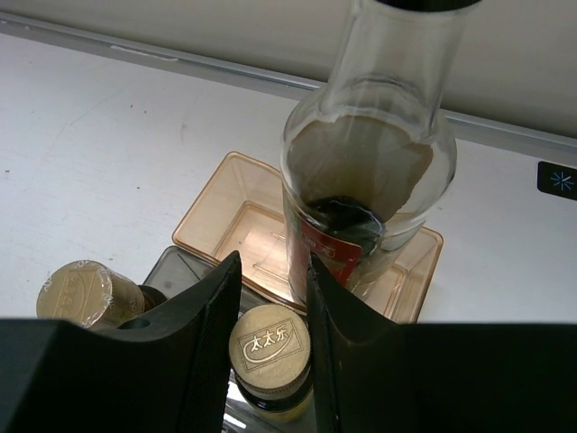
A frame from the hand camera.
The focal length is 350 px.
camera-to-point 228,116 distance:
36 cm
point 94,71/point 218,200 farther from lens:
point 94,71
nearest to cam (point 7,96|point 389,211):
point 389,211
depth of point 74,145:
35 cm
distance camera to point 496,216:
30 cm
